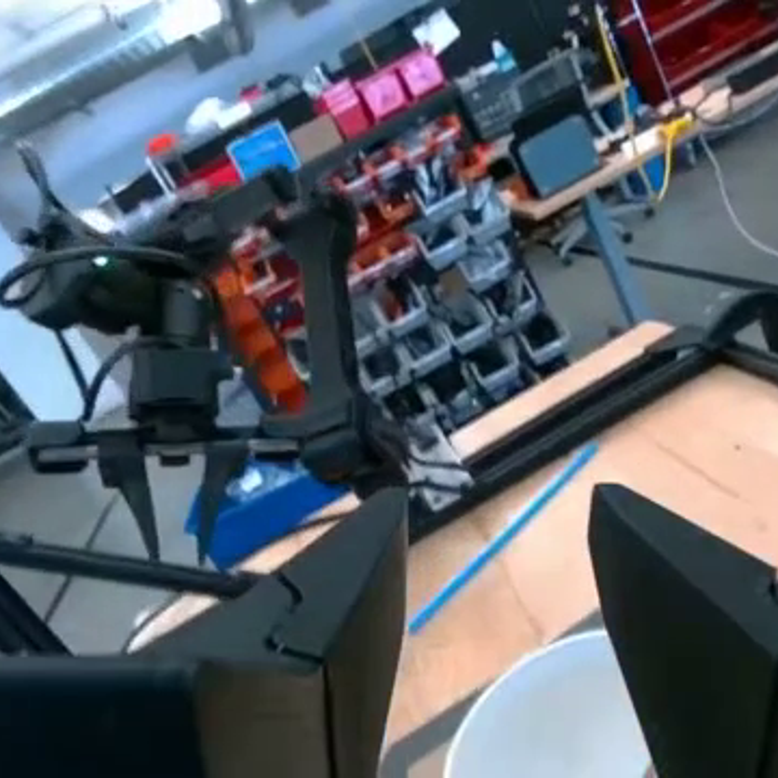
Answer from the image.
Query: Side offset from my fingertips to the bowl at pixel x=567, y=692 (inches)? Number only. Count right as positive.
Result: 2.6
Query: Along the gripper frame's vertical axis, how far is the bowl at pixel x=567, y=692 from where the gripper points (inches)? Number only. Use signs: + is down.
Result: 9.3
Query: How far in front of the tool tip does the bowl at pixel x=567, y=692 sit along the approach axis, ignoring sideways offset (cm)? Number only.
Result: 20.9
